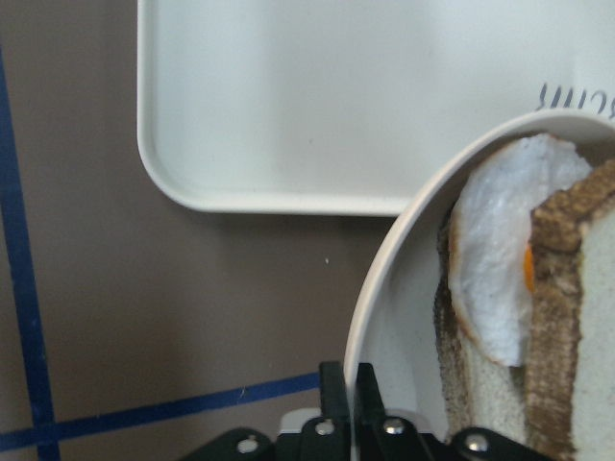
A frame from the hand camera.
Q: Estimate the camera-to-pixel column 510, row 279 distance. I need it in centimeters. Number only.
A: 16.1
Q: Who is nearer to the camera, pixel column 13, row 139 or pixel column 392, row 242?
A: pixel column 392, row 242
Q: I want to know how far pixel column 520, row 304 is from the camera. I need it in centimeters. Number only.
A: 16.1
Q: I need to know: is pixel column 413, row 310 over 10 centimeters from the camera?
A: yes
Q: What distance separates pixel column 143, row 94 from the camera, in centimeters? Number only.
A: 20.8
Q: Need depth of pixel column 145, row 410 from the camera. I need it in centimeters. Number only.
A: 23.8
